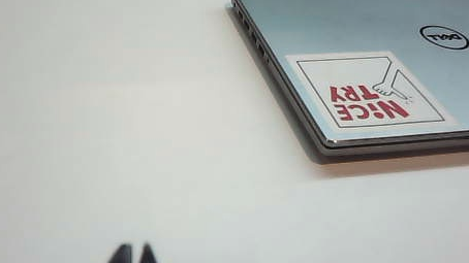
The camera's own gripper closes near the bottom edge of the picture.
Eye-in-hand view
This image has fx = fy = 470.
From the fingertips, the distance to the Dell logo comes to 40.4 centimeters.
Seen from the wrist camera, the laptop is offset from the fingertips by 16.5 centimeters to the right.
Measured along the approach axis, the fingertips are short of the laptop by 25.9 centimeters.
